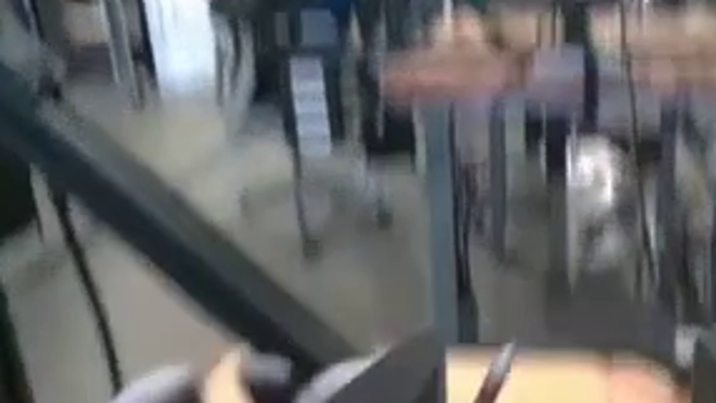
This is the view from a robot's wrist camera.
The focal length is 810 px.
I want to know how far the surface at (x=531, y=28) is from the camera. [feet] A rough figure will do.
Answer:
6 feet
I want to know how far the surface at (x=446, y=58) is from the camera. [feet] A rough figure will do.
Answer:
6 feet
I want to know how far the surface at (x=542, y=211) is from the camera. [feet] A rough figure will do.
Answer:
8 feet
